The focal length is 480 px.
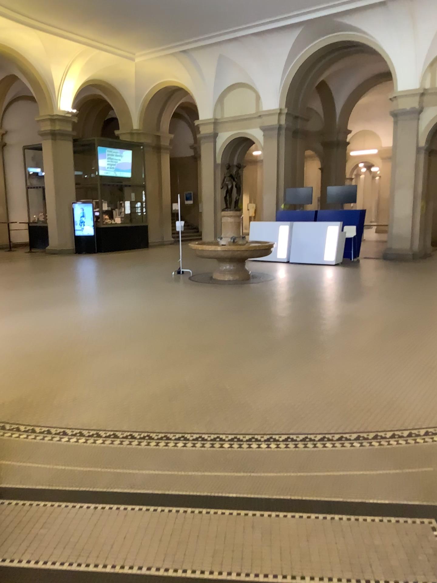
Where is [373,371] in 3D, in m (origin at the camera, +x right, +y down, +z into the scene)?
(1.47, 0.81, 4.53)

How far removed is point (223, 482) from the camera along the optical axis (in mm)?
2764

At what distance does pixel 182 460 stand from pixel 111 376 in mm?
1713

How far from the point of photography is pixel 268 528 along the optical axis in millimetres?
2355

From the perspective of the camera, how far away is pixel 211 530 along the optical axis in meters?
2.35

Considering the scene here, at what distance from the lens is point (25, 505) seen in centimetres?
255

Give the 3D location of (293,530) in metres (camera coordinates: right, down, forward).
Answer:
(0.37, 1.20, 2.34)

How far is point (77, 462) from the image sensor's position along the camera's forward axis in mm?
3006

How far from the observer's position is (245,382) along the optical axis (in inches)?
170

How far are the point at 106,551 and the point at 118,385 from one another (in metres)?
2.14

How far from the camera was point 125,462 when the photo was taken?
118 inches

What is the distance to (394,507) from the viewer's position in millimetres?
2525

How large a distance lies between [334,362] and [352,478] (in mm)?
2075

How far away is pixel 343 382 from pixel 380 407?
0.56 meters

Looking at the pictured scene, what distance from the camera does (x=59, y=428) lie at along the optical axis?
3.46 m

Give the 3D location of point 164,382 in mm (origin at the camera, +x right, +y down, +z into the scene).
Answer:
(-487, 885, 4352)

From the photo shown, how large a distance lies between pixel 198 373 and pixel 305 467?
71.1 inches
